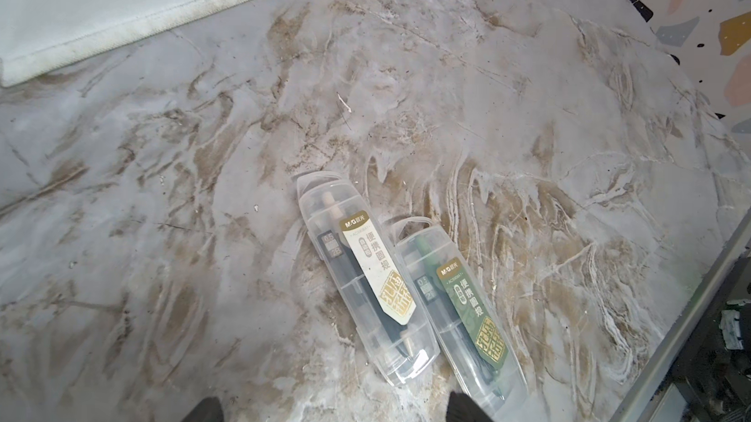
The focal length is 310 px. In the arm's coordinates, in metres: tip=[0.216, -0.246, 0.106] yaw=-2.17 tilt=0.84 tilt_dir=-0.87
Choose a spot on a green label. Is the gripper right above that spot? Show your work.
Green label: pixel (454, 278)
Spot straight below the gripper: (291, 381)
Error right in the image ~ 0.105 m
Error up in the image ~ 0.059 m
Image right, in the arm's axes = (cos(yaw), sin(yaw)) = (cos(-2.17), sin(-2.17)) = (-0.564, -0.826)
Image up, in the arm's axes = (-sin(yaw), cos(yaw)) = (0.826, -0.564)
Move = error right * image right + error up * image up = 0.105 * (-0.564, -0.826) + 0.059 * (0.826, -0.564) = (-0.010, -0.120) m
Target = tip + move = (0.216, -0.246) + (-0.010, -0.120) = (0.206, -0.366) m
Length of the move = sqrt((-0.010)**2 + (-0.120)**2) = 0.120 m
Lined up (within 0.02 m)? 0.120 >= 0.02, so no
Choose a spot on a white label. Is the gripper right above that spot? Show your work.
White label: pixel (359, 232)
Spot straight below the gripper: (291, 381)
Error right in the image ~ 0.037 m
Error up in the image ~ 0.084 m
Image right, in the arm's axes = (cos(yaw), sin(yaw)) = (cos(-2.17), sin(-2.17)) = (-0.564, -0.826)
Image up, in the arm's axes = (-sin(yaw), cos(yaw)) = (0.826, -0.564)
Move = error right * image right + error up * image up = 0.037 * (-0.564, -0.826) + 0.084 * (0.826, -0.564) = (0.049, -0.078) m
Target = tip + move = (0.216, -0.246) + (0.049, -0.078) = (0.265, -0.324) m
Length of the move = sqrt(0.049**2 + (-0.078)**2) = 0.092 m
Lined up (within 0.02 m)? 0.092 >= 0.02, so no
